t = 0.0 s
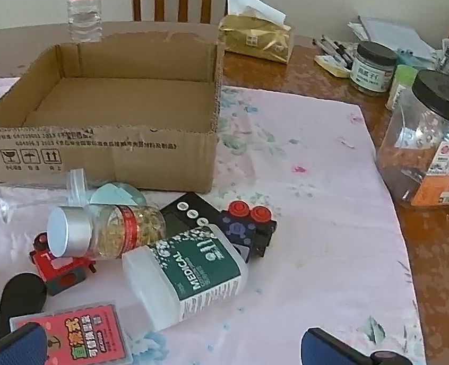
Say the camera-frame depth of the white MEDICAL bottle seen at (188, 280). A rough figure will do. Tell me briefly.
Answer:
Roughly 28 cm from the viewpoint.
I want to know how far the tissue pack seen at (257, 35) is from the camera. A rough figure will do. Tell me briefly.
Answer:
Depth: 67 cm.
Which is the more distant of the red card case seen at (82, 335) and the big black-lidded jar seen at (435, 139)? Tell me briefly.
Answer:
The big black-lidded jar sits farther back.
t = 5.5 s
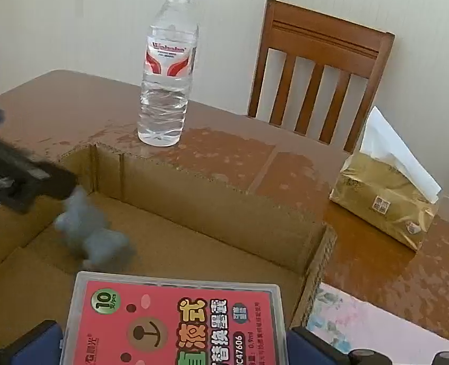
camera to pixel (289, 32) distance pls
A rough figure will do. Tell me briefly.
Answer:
The camera is 110 cm from pixel (289, 32).
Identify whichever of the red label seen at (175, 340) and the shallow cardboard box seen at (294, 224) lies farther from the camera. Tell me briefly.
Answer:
That's the shallow cardboard box.
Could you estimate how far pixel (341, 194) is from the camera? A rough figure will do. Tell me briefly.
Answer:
48 cm from the camera.
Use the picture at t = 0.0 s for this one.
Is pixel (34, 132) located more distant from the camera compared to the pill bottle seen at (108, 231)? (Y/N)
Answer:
Y.
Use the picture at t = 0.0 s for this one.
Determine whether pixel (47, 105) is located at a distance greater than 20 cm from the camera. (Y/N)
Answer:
Y.
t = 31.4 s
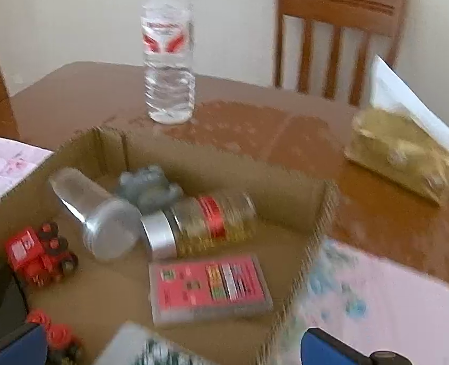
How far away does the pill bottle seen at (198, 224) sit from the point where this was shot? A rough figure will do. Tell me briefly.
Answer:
It's roughly 31 cm from the lens.
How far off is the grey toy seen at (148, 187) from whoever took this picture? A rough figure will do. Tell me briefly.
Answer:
It's about 35 cm away.
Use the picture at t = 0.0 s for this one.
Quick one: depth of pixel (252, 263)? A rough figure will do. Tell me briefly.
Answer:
I'd say 35 cm.
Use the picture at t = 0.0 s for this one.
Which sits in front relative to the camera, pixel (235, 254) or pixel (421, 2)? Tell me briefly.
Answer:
Pixel (235, 254) sits closer.
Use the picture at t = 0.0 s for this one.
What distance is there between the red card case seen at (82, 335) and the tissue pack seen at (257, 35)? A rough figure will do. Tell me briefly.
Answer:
58 cm
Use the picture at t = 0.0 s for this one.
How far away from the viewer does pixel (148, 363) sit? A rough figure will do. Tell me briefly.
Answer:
Close to 27 cm.
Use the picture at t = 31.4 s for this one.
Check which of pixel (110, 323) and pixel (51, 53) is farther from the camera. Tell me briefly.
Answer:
Looks like pixel (51, 53).
